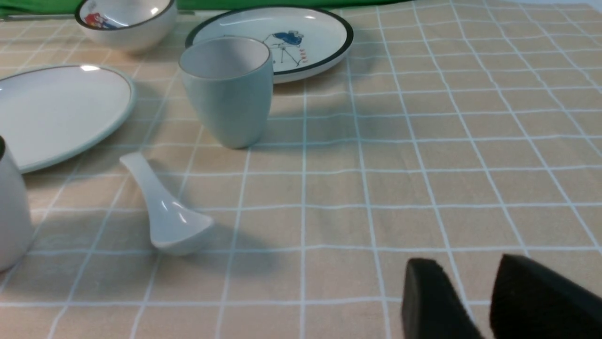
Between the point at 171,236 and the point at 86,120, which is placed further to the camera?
the point at 86,120

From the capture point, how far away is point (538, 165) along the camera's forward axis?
1.130 feet

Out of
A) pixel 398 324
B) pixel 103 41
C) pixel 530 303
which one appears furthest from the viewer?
pixel 103 41

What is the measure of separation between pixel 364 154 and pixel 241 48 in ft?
0.455

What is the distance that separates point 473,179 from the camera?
33.5 centimetres

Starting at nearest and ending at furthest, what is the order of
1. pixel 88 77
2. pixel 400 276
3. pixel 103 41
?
pixel 400 276, pixel 88 77, pixel 103 41

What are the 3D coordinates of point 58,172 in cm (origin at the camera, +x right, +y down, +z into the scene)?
(-20.9, -0.4, 35.6)

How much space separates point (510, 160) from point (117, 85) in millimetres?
372

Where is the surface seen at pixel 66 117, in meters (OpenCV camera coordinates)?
(-0.231, -0.057, 0.407)

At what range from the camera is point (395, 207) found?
0.315 meters

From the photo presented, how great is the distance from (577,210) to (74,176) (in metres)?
0.388

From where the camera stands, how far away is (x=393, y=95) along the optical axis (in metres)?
0.431

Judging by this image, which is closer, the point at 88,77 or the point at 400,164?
the point at 400,164

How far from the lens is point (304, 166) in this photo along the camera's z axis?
353 millimetres

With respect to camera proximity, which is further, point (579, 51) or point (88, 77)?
point (579, 51)

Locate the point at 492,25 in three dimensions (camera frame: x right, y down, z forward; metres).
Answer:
(0.231, -0.192, 0.542)

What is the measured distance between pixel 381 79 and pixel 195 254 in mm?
275

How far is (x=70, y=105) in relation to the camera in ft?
1.378

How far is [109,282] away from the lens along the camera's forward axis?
27.4 centimetres

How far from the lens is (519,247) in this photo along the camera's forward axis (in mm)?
284

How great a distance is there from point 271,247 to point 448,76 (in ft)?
0.931

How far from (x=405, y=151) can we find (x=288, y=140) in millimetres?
103

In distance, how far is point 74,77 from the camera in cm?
44.5
